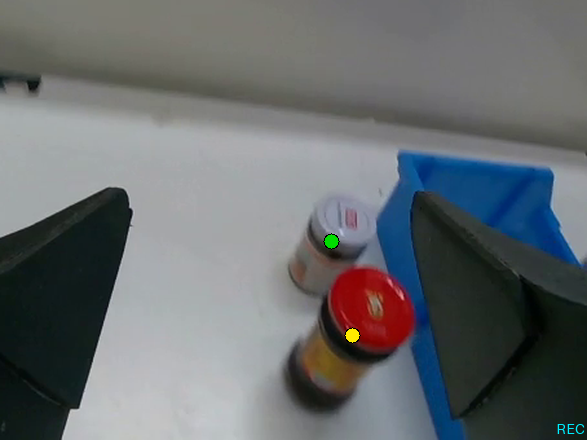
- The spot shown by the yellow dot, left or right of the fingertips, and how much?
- 5.2 centimeters to the right
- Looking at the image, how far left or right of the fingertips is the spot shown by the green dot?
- 4.7 centimeters to the right
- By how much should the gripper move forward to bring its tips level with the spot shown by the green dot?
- 14.5 centimeters
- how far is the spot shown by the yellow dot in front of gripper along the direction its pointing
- 3.9 centimeters
